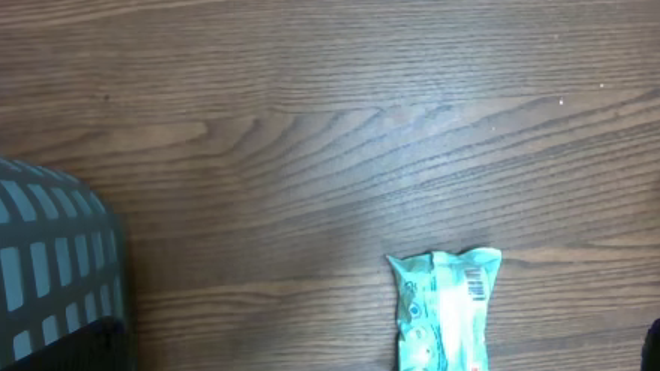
[request] I want to know how far the spot at x=401, y=204 is from the spot at x=355, y=338. In cm, please. No need to be exact.
[reply] 11
[request] Estimate how far from the lens the spot at x=346, y=166 is. In cm, please. No need to be exact.
[reply] 37
[request] The spot at x=395, y=201 closer than 90 centimeters to the lens?
[reply] Yes.
[request] Quick one: depth of the spot at x=401, y=204? In cm, please. No need to be exact.
[reply] 37
[request] How far apart, point to point, are the spot at x=367, y=349 and the spot at x=5, y=287? In cm, please. No need to be exact.
[reply] 25
[request] Estimate the camera's range to the spot at x=355, y=338. In cm, please. No need to be exact.
[reply] 38
[request] Tell me the distance from the camera to the spot at x=5, y=287. In cm, please. No need to be exact.
[reply] 20
